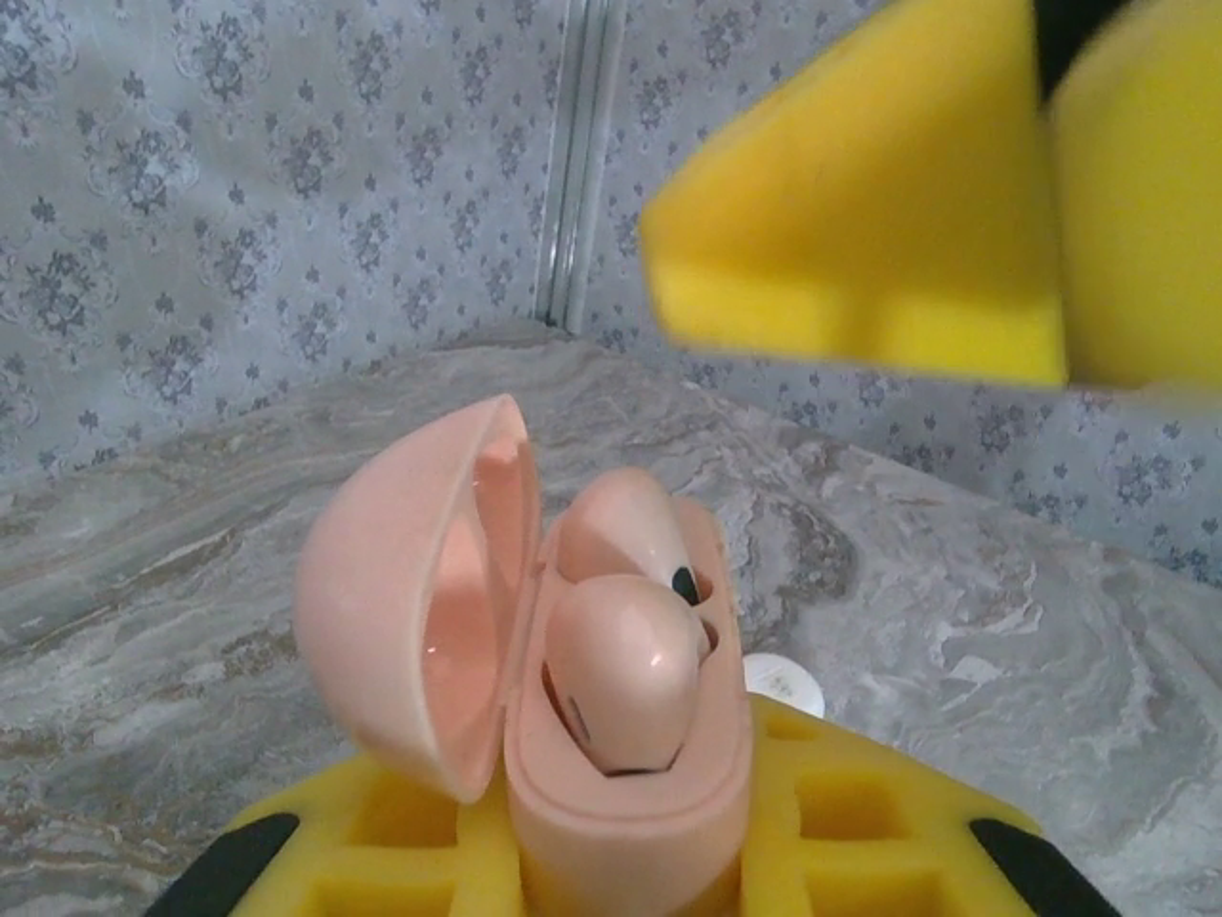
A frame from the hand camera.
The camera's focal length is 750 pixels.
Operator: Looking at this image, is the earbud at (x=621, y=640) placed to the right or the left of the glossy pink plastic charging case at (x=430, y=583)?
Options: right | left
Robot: right
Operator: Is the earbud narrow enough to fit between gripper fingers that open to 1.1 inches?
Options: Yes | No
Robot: Yes
